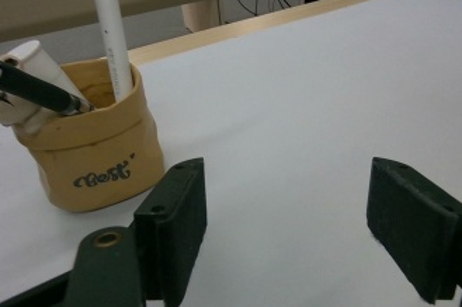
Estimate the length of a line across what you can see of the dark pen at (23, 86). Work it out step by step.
True size: about 1.0 cm
Opposite edges: (19, 96), (29, 74)
Size in pixels = sqrt((29 - 19)^2 + (96 - 74)^2) = 24 px
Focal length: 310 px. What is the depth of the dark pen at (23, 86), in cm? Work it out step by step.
Depth = focal length * true size / size in pixels = 310 * 1.0 / 24 = 12.9 cm
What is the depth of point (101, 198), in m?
0.201
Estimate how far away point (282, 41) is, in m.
0.397
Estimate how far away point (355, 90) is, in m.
0.318
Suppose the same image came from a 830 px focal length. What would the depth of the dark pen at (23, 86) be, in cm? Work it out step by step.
Depth = focal length * true size / size in pixels = 830 * 1.0 / 24 = 34.6 cm
